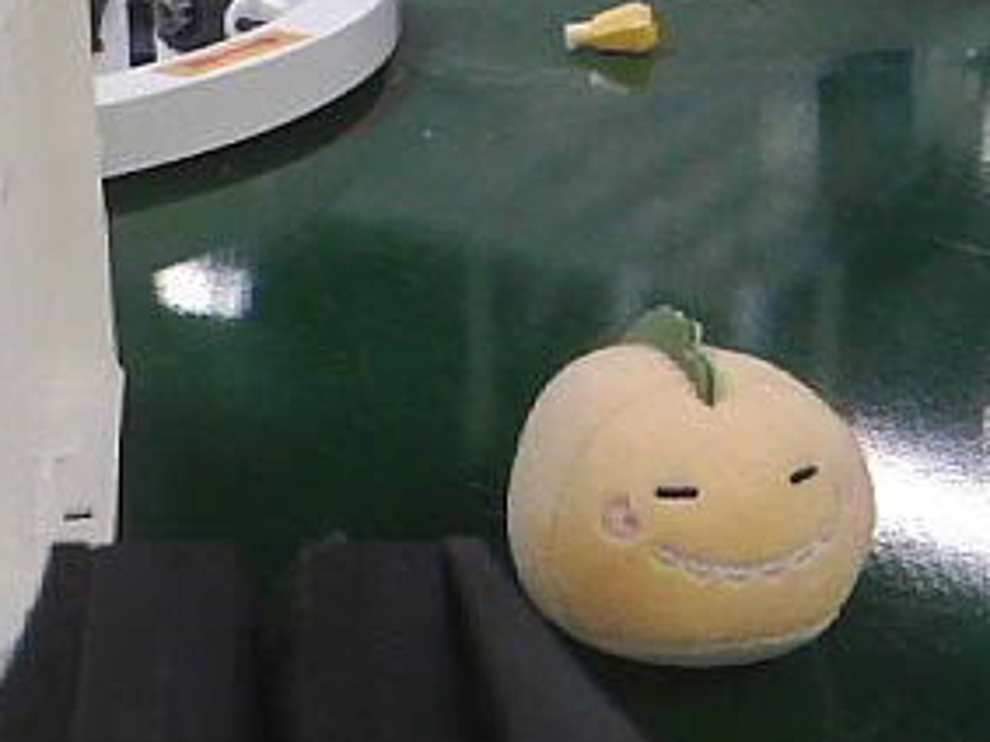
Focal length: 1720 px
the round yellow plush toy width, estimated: 0.079 m
